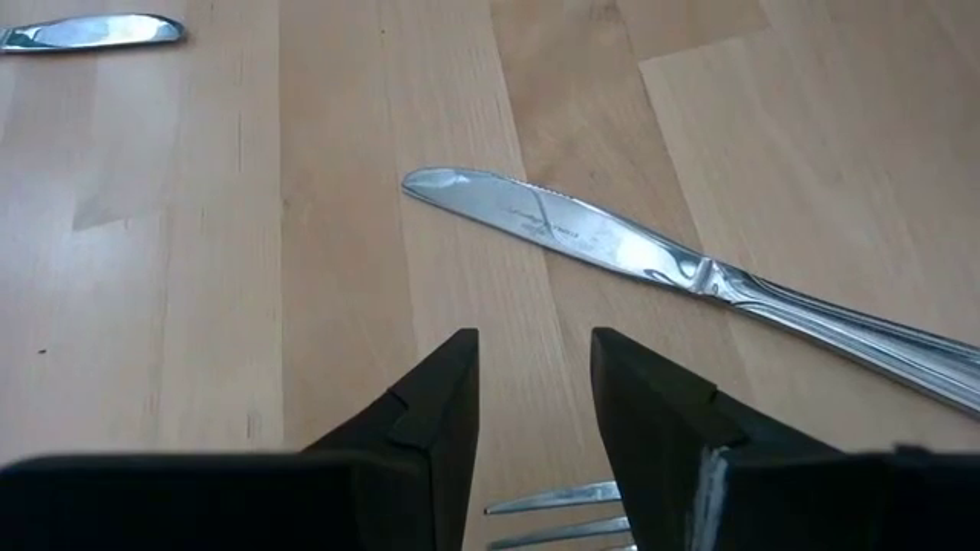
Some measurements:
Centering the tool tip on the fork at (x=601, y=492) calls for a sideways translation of 2 cm right.
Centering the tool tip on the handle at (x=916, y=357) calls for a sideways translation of 10 cm right.
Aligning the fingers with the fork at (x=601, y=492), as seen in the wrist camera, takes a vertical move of 5 cm down.
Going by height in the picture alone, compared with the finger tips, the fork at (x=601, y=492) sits lower.
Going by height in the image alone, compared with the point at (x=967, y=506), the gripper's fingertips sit higher.
